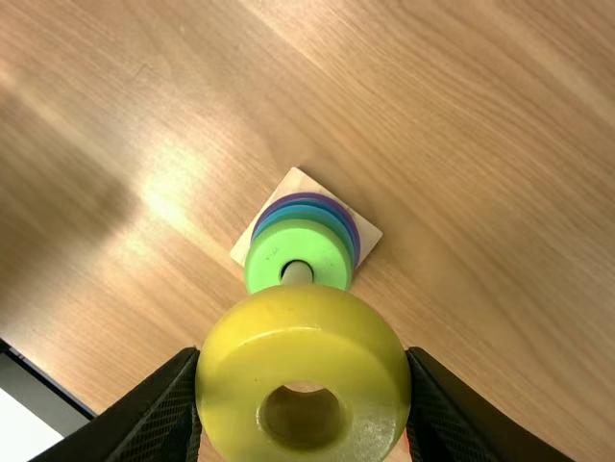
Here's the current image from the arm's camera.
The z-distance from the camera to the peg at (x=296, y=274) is 6.6 inches.
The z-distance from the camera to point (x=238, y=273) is 11.9 inches.
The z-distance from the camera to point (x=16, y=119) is 11.6 inches.
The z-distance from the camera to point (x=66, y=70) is 11.3 inches.
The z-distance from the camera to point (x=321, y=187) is 10.7 inches.
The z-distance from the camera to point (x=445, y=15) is 10.8 inches.
